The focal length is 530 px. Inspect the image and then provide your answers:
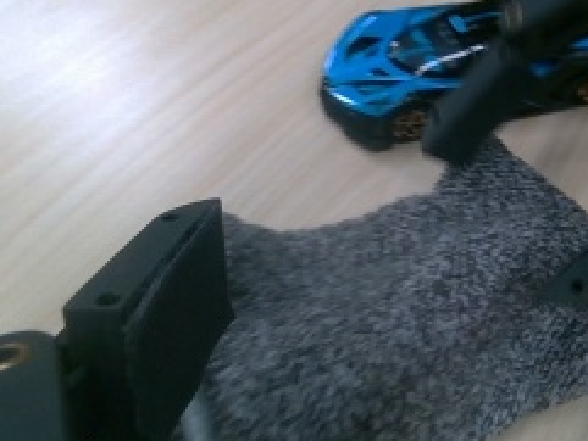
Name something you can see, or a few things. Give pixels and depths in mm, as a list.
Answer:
- blue toy car [455, 52]: 223 mm

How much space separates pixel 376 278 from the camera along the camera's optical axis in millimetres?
182

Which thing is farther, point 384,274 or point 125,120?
point 125,120

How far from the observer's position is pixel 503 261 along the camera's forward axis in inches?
6.76

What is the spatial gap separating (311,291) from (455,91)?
0.268 ft

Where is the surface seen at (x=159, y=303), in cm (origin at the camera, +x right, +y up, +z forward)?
(-1.8, -1.1, 7.4)

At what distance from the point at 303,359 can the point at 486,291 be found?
2.49 inches

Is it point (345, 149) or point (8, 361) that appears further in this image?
point (345, 149)

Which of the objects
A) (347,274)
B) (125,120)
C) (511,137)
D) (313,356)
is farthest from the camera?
(125,120)

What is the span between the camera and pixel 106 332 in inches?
2.64

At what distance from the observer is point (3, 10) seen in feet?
1.031

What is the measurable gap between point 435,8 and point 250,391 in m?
0.192

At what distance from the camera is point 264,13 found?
0.960ft

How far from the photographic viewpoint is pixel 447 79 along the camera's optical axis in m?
0.217

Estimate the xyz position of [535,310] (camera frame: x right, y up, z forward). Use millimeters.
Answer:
(80, -30, 167)

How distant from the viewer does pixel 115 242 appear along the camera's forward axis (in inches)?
8.61

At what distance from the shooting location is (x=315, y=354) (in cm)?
16.5

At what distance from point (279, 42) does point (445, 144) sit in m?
0.143
